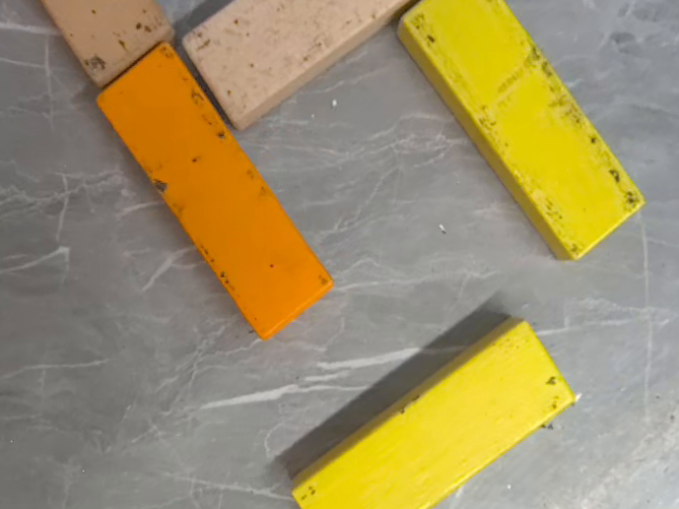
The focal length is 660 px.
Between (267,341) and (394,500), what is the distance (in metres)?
0.063

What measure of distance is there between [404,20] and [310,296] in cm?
8.5

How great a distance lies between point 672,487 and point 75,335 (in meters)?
0.205

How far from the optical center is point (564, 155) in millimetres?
208

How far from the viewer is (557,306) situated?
220 mm

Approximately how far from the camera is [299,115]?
0.727 ft

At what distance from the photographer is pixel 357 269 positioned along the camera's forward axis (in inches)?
8.64

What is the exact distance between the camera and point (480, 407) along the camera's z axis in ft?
0.671

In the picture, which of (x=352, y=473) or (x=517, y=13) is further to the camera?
(x=517, y=13)

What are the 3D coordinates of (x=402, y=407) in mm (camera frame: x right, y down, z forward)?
(20, 45, 205)

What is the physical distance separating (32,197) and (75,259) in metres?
0.023

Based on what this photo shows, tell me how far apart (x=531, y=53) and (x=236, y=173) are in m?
0.098

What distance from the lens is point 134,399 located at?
215 millimetres

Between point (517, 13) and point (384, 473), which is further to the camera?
point (517, 13)

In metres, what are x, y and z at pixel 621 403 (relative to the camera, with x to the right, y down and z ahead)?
(0.094, 0.047, 0.219)

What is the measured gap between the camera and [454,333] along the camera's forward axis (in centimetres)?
21.9

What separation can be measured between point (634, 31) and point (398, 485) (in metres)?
0.160

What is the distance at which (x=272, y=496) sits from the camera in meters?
0.215

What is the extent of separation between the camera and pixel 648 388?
21.9 cm

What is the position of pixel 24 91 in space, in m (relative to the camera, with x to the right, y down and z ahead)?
(-0.103, -0.049, 0.220)
